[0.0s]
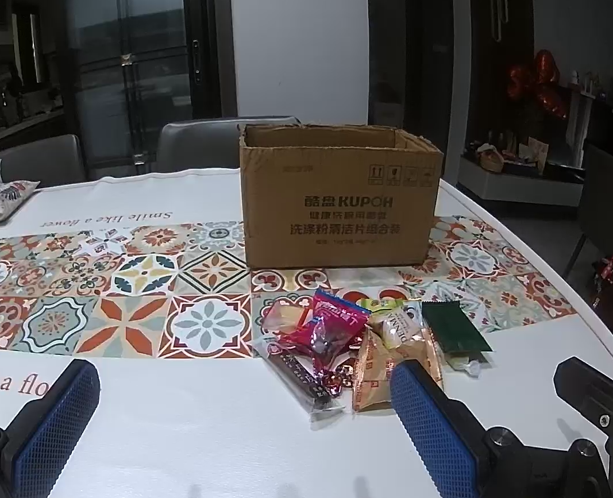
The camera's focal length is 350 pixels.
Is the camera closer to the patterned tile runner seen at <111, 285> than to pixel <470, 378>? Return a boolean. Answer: false
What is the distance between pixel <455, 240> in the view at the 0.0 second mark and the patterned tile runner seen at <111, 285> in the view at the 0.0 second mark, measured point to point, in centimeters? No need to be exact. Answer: It comes to 50 cm.
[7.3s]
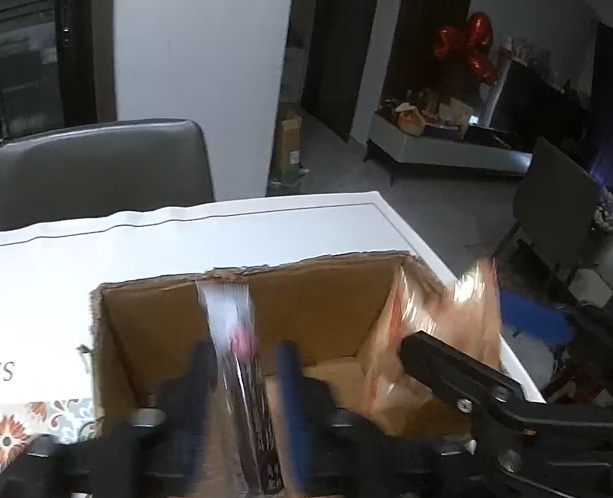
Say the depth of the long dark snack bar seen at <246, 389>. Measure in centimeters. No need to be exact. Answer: I'd estimate 11 cm.
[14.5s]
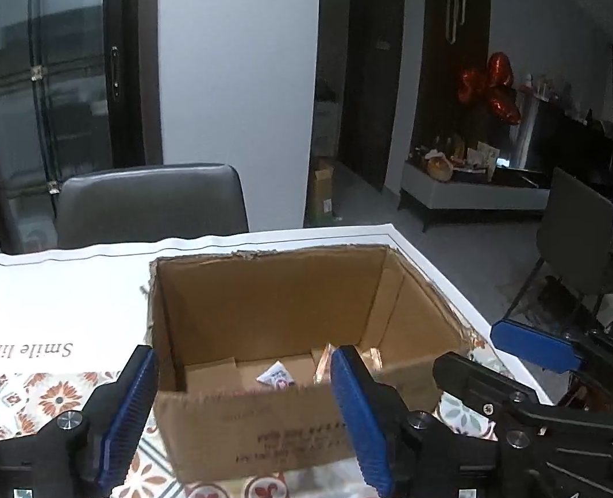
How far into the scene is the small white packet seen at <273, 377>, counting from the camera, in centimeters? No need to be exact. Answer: Maybe 35 cm.
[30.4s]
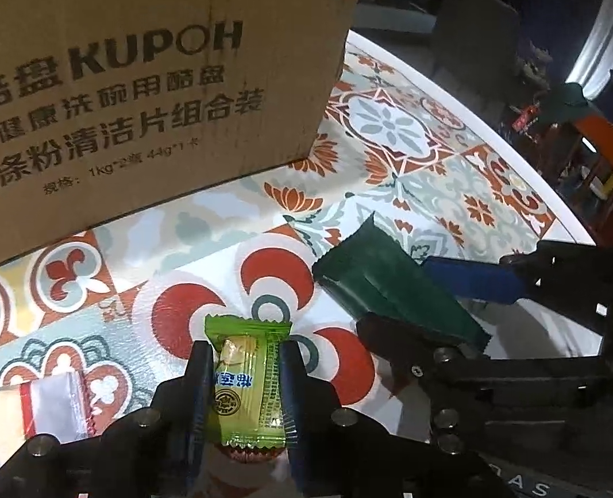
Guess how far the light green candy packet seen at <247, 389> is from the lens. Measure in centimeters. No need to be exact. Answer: Looks like 11 cm.
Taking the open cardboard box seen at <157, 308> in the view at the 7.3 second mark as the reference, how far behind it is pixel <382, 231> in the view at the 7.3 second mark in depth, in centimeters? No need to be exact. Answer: Pixel <382, 231> in the view at the 7.3 second mark sits 36 cm further back.
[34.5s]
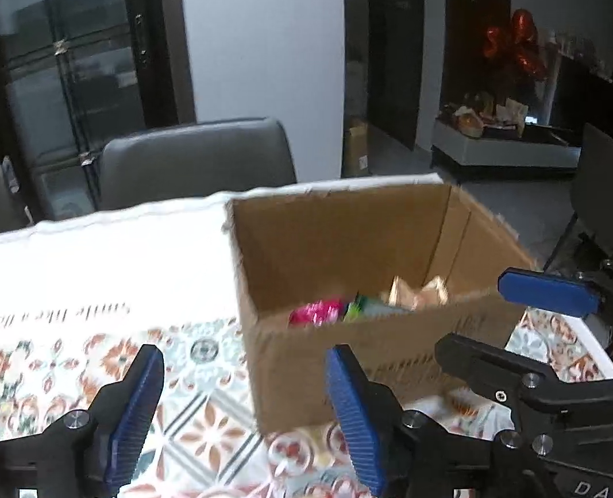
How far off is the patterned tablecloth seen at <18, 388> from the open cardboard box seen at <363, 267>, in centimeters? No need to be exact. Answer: 41 cm
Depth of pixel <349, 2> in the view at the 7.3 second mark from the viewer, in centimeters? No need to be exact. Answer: It's roughly 239 cm from the lens.
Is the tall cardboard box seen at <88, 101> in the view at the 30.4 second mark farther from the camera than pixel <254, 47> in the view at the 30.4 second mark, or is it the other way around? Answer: That's pixel <254, 47> in the view at the 30.4 second mark.
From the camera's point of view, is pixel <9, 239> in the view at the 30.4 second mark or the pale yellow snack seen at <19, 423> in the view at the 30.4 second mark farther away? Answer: Pixel <9, 239> in the view at the 30.4 second mark is the farther one.
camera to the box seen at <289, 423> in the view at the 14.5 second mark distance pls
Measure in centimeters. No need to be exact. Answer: 22 cm.
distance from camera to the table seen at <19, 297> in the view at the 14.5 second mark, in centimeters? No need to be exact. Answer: Estimated at 41 cm.
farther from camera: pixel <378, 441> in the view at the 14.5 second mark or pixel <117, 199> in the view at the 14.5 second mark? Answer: I'd go with pixel <117, 199> in the view at the 14.5 second mark.
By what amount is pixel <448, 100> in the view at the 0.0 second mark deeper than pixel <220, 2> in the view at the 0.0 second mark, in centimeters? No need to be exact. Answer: I'd say 145 cm.
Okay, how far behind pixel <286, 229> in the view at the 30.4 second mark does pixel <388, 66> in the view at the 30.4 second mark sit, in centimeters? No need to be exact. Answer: It's 17 cm deeper.
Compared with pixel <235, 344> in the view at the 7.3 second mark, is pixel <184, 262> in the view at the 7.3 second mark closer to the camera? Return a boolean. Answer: false
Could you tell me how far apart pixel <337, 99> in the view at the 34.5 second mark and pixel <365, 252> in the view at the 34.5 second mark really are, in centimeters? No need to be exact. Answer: Around 116 cm, point to point.
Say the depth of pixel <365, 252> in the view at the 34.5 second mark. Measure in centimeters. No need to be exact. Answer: The camera is 36 cm from pixel <365, 252> in the view at the 34.5 second mark.
